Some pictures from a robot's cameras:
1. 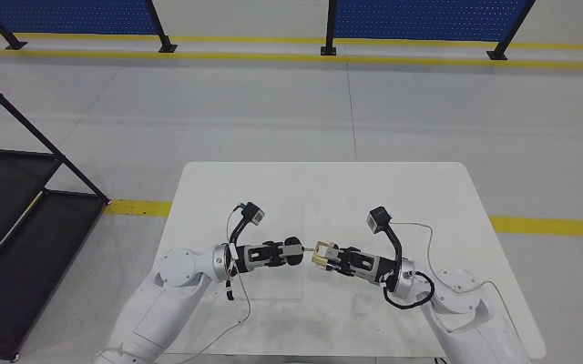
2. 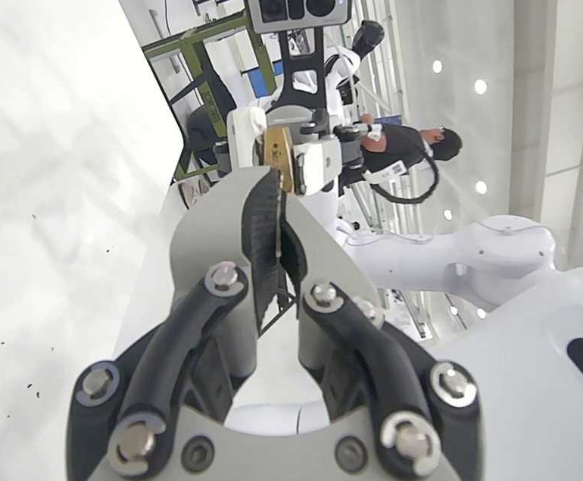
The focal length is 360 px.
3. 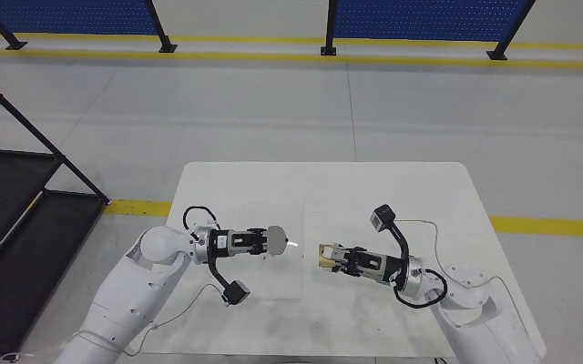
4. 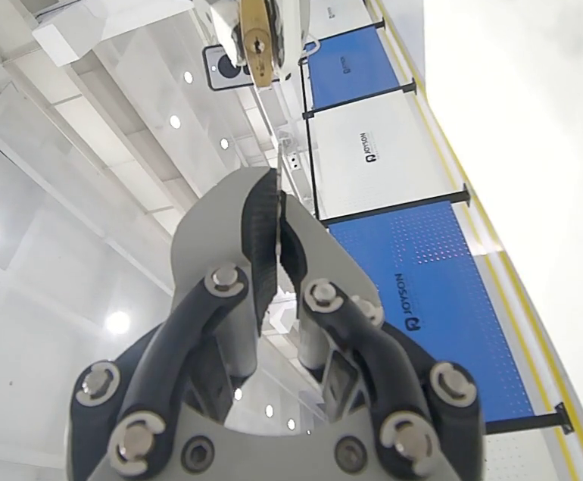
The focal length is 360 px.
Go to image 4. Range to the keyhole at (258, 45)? Around 0.14 m
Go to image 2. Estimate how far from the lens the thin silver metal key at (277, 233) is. Around 0.12 m
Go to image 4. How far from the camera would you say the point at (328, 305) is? Around 0.09 m
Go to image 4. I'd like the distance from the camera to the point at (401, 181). Around 2.81 m
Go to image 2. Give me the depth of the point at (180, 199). Around 2.30 m
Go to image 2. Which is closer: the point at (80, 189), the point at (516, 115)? The point at (80, 189)
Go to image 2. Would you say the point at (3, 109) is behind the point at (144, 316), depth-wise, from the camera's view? No
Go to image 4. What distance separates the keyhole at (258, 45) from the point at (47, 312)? Around 3.33 m
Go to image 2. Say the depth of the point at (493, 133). Around 4.37 m
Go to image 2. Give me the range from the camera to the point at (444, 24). Around 4.33 m
